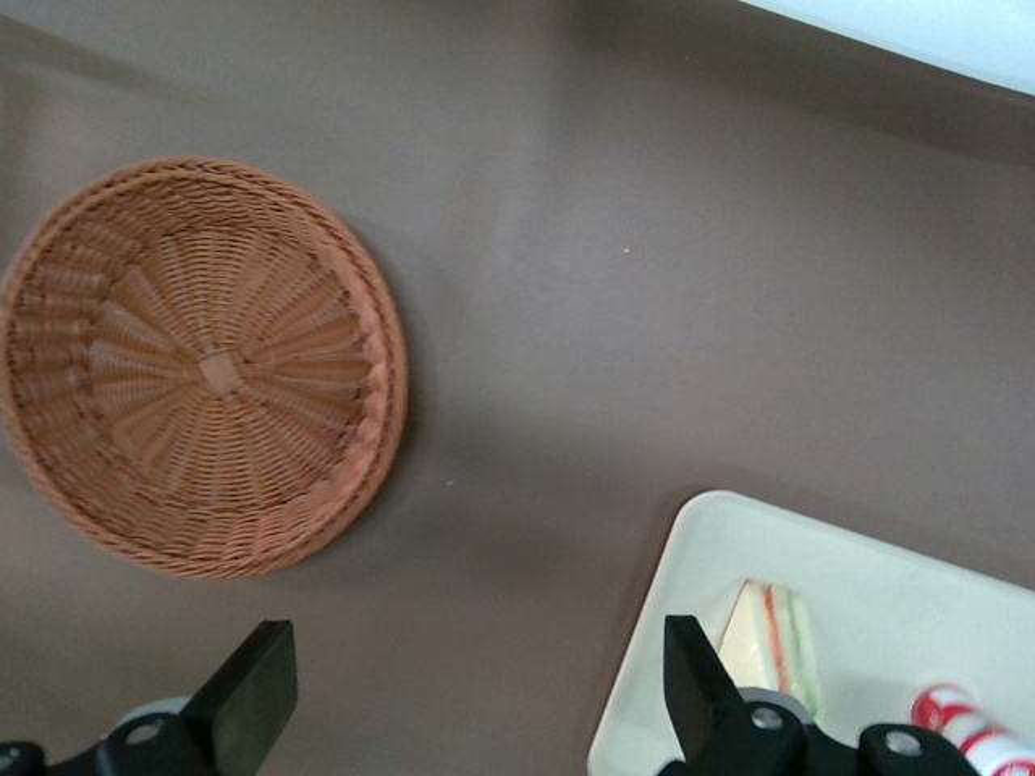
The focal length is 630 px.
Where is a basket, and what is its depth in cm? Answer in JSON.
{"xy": [202, 364], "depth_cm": 47.8}
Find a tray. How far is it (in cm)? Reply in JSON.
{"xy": [904, 590], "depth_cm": 48.2}
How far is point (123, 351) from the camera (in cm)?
47.9
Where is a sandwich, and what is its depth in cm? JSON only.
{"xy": [778, 639], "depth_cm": 48.6}
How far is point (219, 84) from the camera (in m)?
0.471
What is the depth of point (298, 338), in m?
0.472
